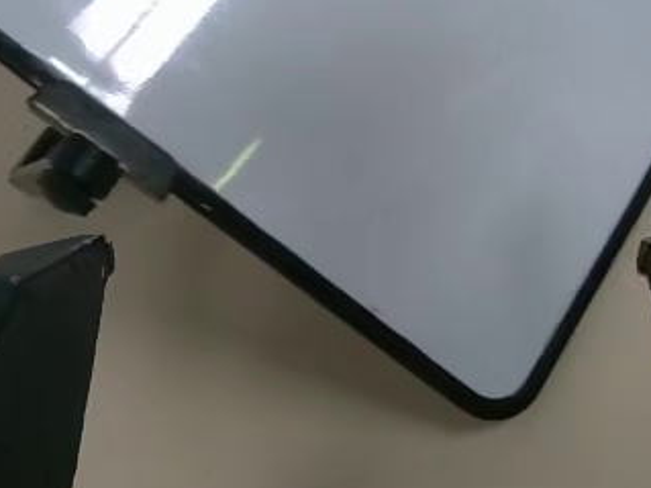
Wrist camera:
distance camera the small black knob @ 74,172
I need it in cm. ~13.5cm
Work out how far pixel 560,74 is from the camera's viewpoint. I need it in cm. ~17.5cm
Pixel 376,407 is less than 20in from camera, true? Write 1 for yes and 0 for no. 1
